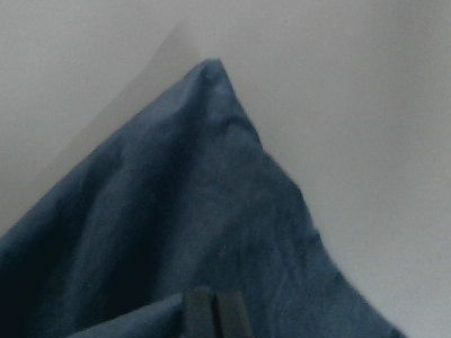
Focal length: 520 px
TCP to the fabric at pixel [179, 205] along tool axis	0.119 m
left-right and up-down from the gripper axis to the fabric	left: 0.010 m; up: 0.004 m
